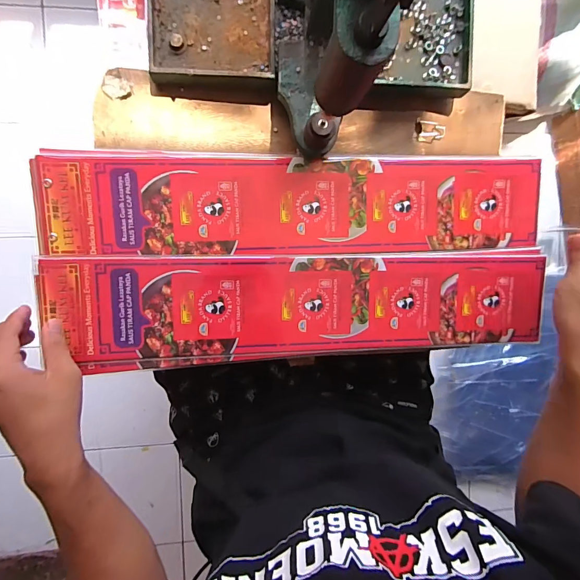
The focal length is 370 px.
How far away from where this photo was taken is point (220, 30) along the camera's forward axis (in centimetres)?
39.9

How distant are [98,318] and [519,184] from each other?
0.516 meters

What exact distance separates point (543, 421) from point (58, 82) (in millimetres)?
1440

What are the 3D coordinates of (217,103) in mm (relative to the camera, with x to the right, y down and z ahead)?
(-82, -212, 416)

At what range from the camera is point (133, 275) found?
38.5 centimetres

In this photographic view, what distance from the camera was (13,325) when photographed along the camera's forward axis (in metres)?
0.346

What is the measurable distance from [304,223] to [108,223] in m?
0.213

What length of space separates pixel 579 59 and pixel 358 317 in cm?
121.1

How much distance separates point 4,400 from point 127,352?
0.358ft

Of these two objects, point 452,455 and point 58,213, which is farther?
point 452,455

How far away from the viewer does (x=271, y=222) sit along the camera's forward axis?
0.419 metres

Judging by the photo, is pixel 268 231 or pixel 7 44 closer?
pixel 268 231

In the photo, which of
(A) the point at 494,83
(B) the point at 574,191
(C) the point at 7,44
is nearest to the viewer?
(A) the point at 494,83

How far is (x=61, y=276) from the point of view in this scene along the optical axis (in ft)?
1.210

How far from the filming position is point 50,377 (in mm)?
337

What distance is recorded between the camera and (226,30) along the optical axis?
0.400 metres

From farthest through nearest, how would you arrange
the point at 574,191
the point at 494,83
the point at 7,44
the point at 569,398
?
the point at 574,191, the point at 7,44, the point at 494,83, the point at 569,398

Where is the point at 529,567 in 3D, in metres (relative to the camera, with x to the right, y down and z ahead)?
(0.160, 0.185, 0.244)

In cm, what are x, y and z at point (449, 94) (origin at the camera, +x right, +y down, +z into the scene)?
(18.6, -22.8, 43.0)

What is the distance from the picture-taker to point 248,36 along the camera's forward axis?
0.402 meters

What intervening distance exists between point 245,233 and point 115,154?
161 mm

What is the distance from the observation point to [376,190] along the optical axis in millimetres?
433

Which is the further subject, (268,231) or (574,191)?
(574,191)
